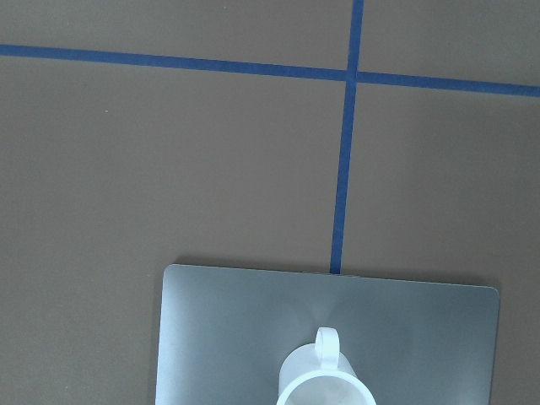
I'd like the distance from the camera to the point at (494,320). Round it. Around 14 inches.
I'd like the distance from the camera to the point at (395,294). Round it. Around 14 inches.
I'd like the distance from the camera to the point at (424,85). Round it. Around 14 inches.
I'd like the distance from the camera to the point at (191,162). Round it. Around 14 inches.
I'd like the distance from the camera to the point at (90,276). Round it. Around 14 inches.
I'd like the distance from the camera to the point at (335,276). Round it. Around 14 inches.
